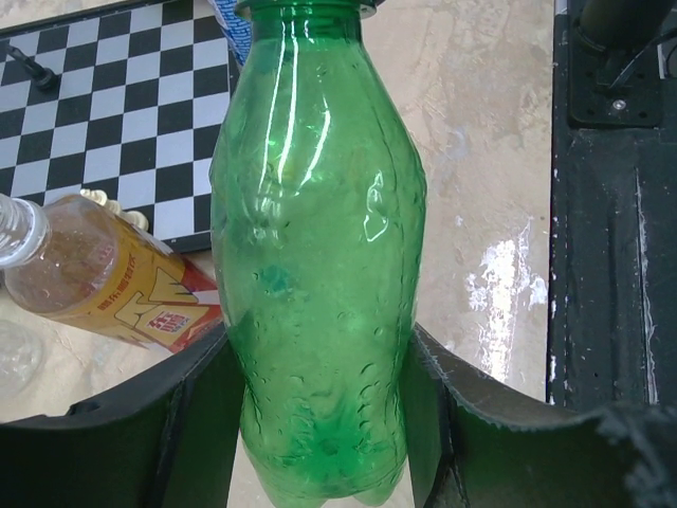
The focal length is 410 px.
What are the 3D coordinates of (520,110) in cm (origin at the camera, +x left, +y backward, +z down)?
(-15.6, -36.5, -13.1)

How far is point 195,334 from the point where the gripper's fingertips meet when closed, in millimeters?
192

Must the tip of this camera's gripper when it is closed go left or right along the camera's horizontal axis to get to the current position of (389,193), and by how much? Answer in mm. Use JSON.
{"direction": "right", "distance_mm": 18}

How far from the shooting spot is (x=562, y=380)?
283mm

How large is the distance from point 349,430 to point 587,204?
30.1 centimetres

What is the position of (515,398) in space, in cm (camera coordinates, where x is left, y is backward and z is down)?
(-3.2, -7.8, 2.7)

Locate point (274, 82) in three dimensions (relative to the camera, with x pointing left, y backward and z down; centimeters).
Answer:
(1.4, -8.3, -3.6)

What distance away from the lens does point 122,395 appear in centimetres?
8.0

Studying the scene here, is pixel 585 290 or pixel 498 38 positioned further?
pixel 498 38

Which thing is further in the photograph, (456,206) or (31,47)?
(31,47)

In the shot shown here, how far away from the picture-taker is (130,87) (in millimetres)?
405

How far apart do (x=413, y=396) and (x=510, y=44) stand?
39.6 centimetres

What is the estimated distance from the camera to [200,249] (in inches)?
13.19

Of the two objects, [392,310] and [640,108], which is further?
[640,108]

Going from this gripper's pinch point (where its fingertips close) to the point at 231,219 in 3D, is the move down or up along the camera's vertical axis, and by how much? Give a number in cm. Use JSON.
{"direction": "up", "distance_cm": 3.2}

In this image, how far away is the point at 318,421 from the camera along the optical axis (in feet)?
0.338

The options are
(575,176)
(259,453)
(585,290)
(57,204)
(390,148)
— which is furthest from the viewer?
(575,176)

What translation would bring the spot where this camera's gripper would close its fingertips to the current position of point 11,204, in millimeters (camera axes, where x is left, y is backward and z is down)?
(136, -27, -47)

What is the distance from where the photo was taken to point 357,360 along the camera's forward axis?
0.098m

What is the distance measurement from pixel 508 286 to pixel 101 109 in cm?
40.9

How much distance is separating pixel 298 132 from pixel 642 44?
0.402m

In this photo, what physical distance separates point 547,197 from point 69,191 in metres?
0.417

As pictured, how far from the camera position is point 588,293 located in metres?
0.300

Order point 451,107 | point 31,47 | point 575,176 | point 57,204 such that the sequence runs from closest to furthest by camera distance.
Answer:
point 57,204
point 575,176
point 451,107
point 31,47

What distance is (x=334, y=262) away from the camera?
88mm

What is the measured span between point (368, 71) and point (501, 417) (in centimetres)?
7.3

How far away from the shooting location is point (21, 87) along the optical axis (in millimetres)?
425
